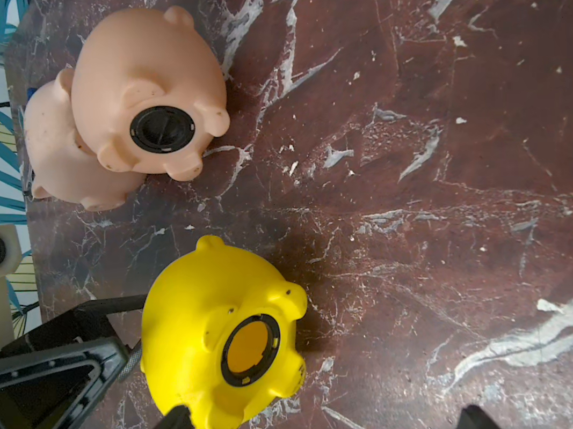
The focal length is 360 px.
The peach-pink piggy bank at (146, 94) on the left side of the tool? Answer yes or no.
Yes.
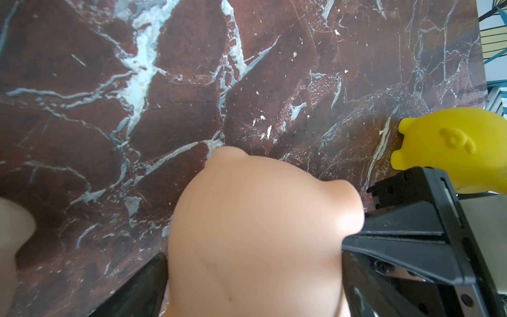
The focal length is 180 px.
The yellow piggy bank on the left side of the tool? Answer yes or no.
No.
